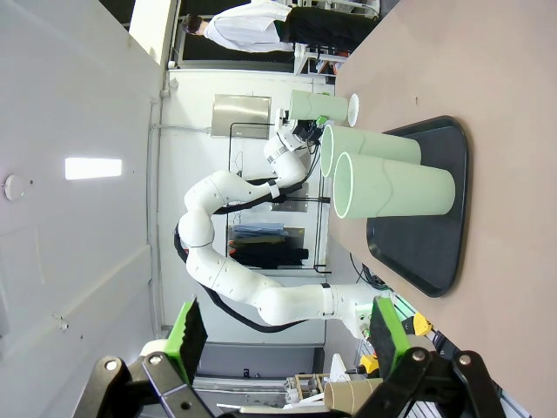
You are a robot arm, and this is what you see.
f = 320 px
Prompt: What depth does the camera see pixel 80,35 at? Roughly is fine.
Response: 74 inches.

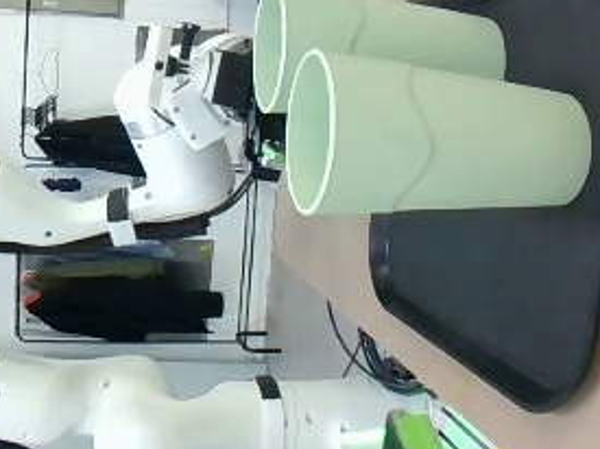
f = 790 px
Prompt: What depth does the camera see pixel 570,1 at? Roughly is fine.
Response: 17 inches.

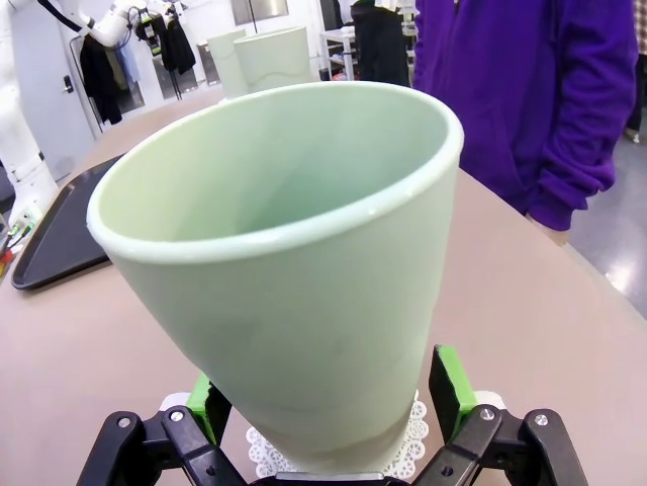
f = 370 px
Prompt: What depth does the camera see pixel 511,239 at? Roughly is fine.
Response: 11 inches.

